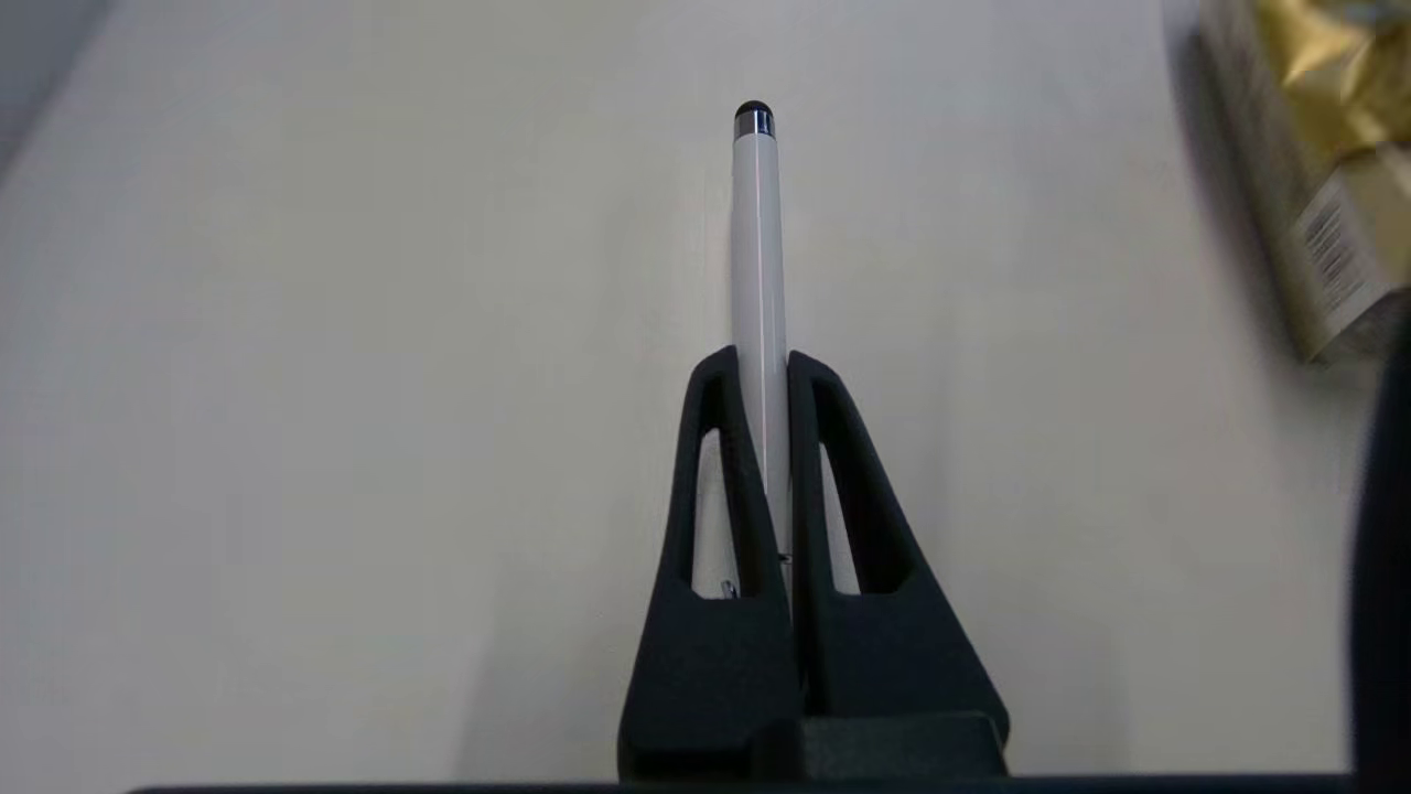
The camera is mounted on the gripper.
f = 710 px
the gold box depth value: 13.3 cm
